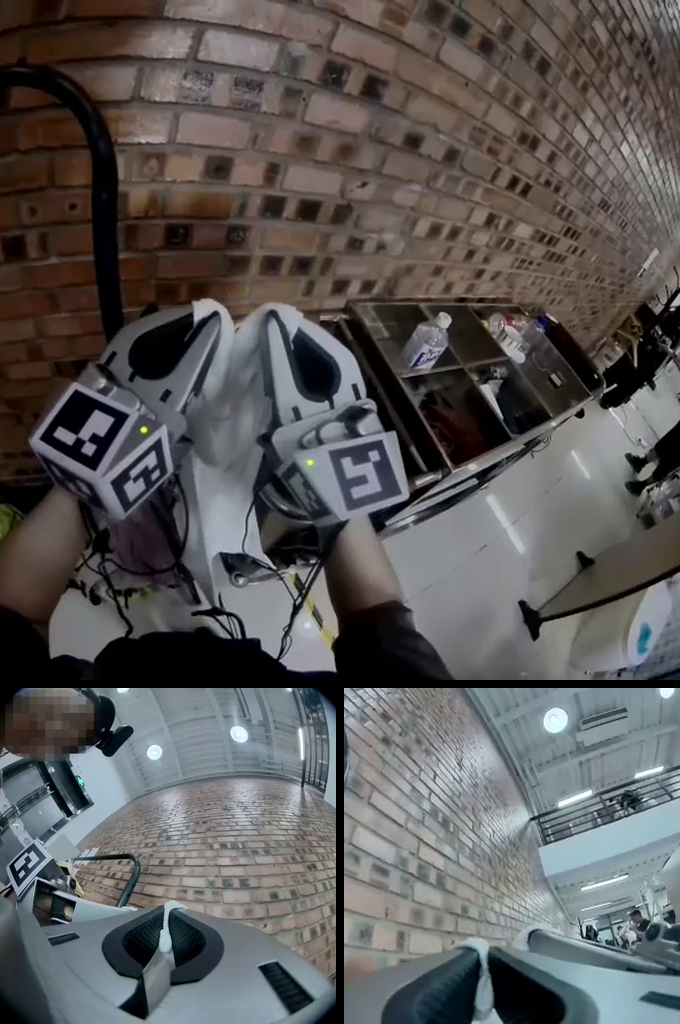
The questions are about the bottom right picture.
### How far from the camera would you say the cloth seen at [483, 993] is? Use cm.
Maybe 9.2 cm.

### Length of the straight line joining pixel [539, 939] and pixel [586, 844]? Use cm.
About 336.4 cm apart.

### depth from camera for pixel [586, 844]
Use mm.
About 3190 mm from the camera.

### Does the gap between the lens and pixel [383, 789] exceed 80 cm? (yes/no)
No.

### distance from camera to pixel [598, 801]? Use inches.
Estimated at 146.5 in.

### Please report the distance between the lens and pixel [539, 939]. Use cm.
Approximately 13.0 cm.

